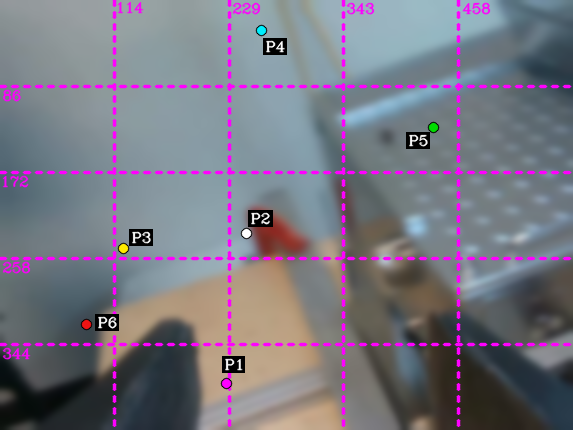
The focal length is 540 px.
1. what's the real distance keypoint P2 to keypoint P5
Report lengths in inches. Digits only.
20.6
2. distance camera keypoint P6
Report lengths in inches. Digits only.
38.7
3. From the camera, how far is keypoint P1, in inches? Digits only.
25.8
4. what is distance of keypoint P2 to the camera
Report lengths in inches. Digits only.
36.9
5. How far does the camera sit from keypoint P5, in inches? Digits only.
18.3
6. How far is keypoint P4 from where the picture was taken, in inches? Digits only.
30.2
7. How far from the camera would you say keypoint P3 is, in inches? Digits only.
36.0
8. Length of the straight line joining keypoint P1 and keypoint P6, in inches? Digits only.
17.3
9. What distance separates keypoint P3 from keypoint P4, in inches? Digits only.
16.6
